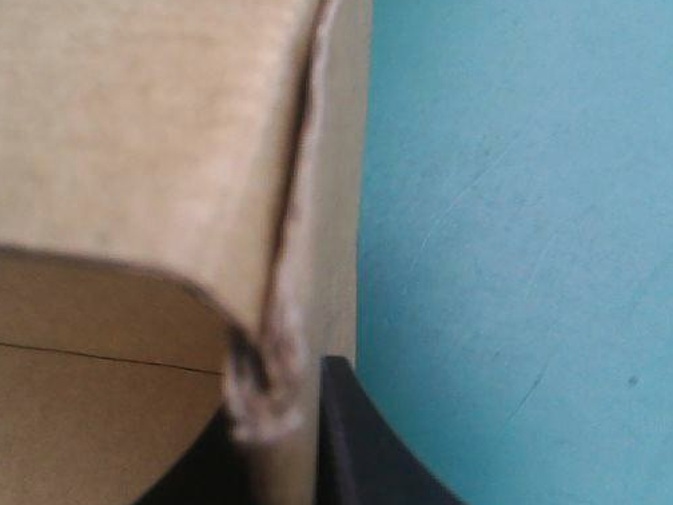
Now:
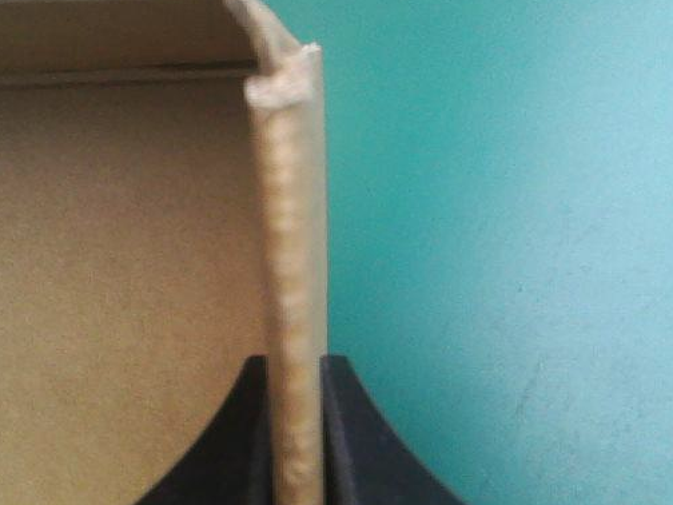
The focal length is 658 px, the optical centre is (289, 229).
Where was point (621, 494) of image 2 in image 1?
[410, 160]
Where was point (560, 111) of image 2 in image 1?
out of view
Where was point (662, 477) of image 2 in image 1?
[446, 144]
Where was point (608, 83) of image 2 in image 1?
out of view
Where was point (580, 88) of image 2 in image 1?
out of view
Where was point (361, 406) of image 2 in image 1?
on the gripper
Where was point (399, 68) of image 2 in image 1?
out of view
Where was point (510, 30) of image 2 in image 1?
out of view
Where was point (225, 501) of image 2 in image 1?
on the gripper
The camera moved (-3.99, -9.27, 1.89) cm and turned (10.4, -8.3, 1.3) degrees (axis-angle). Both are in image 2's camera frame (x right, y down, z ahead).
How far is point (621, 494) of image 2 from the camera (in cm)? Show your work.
In image 1: (410, 160)
Lens distortion: small
Corrected for the turn = (410, 160) rotated by (-10.4, 8.3, -1.3) degrees = (511, 276)
Shift in y = 276 − 494 = -218 px
Pixels from centre = 276 − 229 = 47 px
Depth = (focal length × move down − pixels from centre × move ahead) ÷ shift = (658 × (-9.27) − 47 × 1.89) ÷ (-218) = (-6099.66 − 88.83) ÷ (-218) = -6188.49 ÷ (-218) = 28.4 cm
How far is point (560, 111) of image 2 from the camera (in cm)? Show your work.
In image 1: out of view, so can't triangulate
Depth ≈ 36.9 cm
